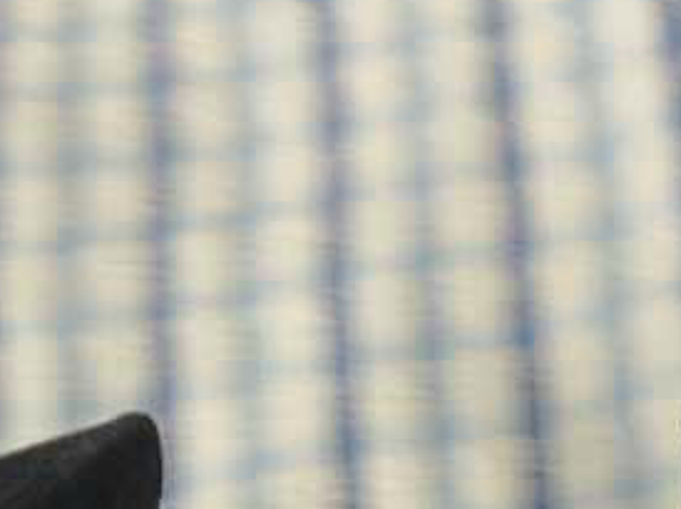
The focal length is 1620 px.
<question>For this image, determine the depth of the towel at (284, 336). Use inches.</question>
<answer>Looks like 9.1 inches.</answer>
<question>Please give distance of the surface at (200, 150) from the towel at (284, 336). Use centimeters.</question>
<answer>It comes to 3.4 centimeters.</answer>
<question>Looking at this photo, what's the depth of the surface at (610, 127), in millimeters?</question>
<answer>Somewhere near 236 millimeters.</answer>
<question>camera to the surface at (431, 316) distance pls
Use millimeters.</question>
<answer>It's roughly 229 millimeters from the lens.</answer>
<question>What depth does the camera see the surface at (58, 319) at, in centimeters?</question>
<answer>About 24.0 centimeters.</answer>
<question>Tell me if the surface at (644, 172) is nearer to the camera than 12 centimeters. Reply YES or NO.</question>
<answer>NO.</answer>
